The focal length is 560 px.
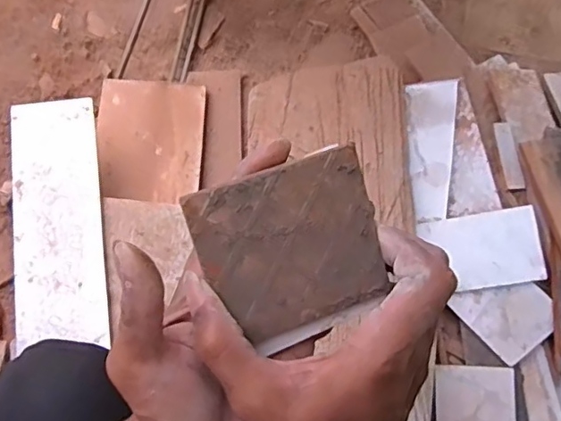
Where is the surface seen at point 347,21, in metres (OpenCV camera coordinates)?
(0.102, -0.286, 0.872)

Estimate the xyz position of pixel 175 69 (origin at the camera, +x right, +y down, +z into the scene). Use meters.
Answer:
(-0.154, -0.206, 0.827)

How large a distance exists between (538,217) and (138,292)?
23.19 inches

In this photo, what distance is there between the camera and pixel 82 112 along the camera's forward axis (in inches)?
26.92

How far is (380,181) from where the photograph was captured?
69.0cm

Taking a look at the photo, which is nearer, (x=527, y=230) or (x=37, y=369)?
(x=37, y=369)

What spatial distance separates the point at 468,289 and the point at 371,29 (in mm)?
412

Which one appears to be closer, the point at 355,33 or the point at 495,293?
the point at 495,293

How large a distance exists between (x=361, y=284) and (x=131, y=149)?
0.544 metres

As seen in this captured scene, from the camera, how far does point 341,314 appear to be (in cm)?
29.6

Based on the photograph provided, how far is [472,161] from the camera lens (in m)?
0.724

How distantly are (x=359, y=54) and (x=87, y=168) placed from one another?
434mm

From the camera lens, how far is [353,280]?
0.290 metres

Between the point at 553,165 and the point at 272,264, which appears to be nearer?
the point at 272,264

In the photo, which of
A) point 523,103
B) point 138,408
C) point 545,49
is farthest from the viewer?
point 545,49

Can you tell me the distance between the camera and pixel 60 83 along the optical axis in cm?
83.2

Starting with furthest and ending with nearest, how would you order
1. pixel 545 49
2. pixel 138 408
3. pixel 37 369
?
pixel 545 49
pixel 37 369
pixel 138 408

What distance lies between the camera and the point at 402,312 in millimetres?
256

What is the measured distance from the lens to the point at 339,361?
26.0cm

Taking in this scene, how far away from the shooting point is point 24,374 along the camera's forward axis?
0.383 metres

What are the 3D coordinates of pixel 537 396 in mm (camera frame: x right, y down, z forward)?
(302, 220, 669)

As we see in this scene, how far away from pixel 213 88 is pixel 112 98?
14.4 cm

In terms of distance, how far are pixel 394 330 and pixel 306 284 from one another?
0.168 ft
